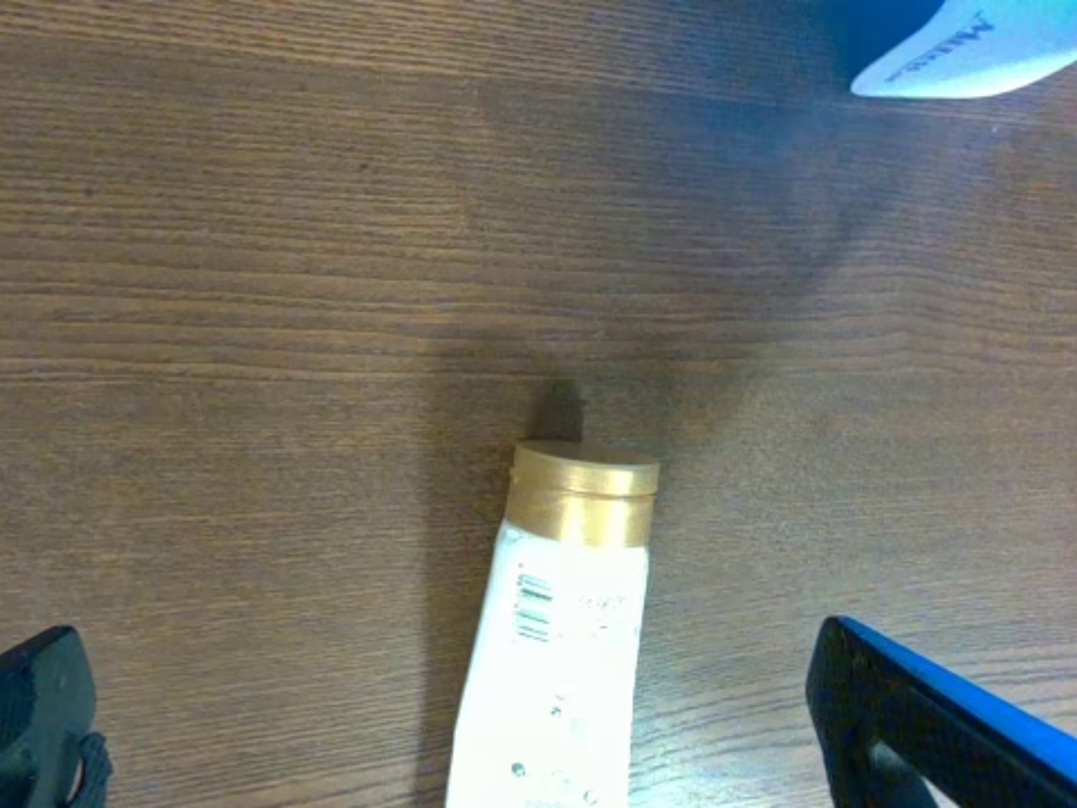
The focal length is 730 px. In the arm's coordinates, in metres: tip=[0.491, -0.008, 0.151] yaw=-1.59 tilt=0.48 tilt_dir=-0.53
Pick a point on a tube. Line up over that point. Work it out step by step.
Tube: pixel (546, 708)
Spot straight below the gripper: (337, 482)
Gap right in the image: about 0.065 m
Gap up in the image: about -0.071 m
Image right, in the arm's axes = (cos(yaw), sin(yaw)) = (cos(-1.59), sin(-1.59)) = (-0.019, -1.000)
Image up, in the arm's axes = (-sin(yaw), cos(yaw)) = (1.000, -0.019)
Move = gap right * image right + gap up * image up = 0.065 * (-0.019, -1.000) + (-0.071) * (1.000, -0.019) = (-0.072, -0.064) m
New position = tip + move = (0.491, -0.008) + (-0.072, -0.064) = (0.419, -0.072) m
Distance to move = sqrt((-0.072)^2 + (-0.064)^2) = 0.096 m
Lined up already (within 0.02 m)? 0.096 >= 0.02, so no
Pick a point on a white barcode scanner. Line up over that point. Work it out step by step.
White barcode scanner: pixel (988, 46)
Spot straight below the gripper: (337, 482)
Gap right in the image: about 0.223 m
Gap up in the image: about 0.156 m
Image right, in the arm's axes = (cos(yaw), sin(yaw)) = (cos(-1.59), sin(-1.59)) = (-0.019, -1.000)
Image up, in the arm's axes = (-sin(yaw), cos(yaw)) = (1.000, -0.019)
Move = gap right * image right + gap up * image up = 0.223 * (-0.019, -1.000) + 0.156 * (1.000, -0.019) = (0.152, -0.226) m
New position = tip + move = (0.491, -0.008) + (0.152, -0.226) = (0.643, -0.234) m
Distance to move = sqrt(0.152^2 + (-0.226)^2) = 0.272 m
Lined up already (within 0.02 m)? 0.272 >= 0.02, so no
